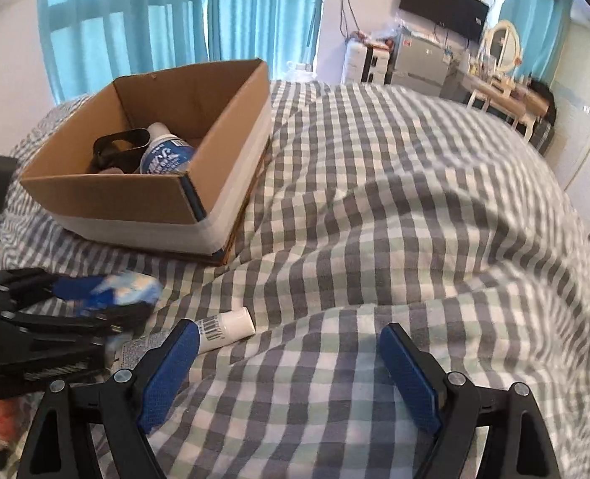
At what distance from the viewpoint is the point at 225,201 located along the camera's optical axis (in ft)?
0.62

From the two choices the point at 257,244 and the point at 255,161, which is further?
the point at 255,161

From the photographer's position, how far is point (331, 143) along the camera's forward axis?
0.874 ft

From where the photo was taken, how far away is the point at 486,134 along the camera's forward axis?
217 mm

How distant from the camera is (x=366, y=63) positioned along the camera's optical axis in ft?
4.59

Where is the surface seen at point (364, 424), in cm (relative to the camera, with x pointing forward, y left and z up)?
(8.2, -2.9, -7.4)

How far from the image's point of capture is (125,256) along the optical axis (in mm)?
220

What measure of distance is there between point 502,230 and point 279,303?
168 mm

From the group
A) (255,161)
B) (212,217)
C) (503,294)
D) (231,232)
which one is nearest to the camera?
(503,294)

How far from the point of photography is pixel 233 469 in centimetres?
7.6

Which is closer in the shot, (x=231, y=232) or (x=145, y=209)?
(x=145, y=209)

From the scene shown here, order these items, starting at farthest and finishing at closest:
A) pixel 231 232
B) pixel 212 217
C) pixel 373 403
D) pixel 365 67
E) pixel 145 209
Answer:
1. pixel 365 67
2. pixel 231 232
3. pixel 212 217
4. pixel 145 209
5. pixel 373 403

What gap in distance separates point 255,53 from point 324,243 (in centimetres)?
233.6

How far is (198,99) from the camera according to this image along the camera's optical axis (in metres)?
0.27

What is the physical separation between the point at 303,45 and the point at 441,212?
2.30m

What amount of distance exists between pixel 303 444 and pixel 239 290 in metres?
0.12

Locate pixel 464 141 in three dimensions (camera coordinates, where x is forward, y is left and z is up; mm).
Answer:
(215, -177, 105)

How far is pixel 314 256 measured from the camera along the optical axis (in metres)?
0.17

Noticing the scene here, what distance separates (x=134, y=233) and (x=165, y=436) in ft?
0.49

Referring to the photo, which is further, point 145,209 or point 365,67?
point 365,67

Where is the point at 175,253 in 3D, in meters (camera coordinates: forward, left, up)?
(0.207, 0.103, -0.011)

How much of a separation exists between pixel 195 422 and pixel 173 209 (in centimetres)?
12.5

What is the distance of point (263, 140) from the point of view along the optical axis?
0.856 feet
